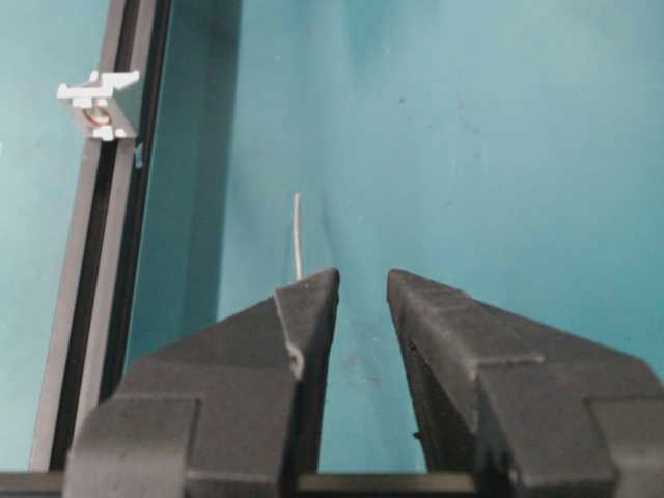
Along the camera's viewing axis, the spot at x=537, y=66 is 301 mm out.
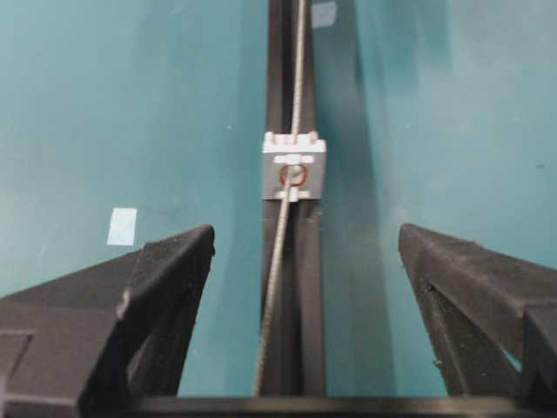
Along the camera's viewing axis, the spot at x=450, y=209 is 238 mm out.
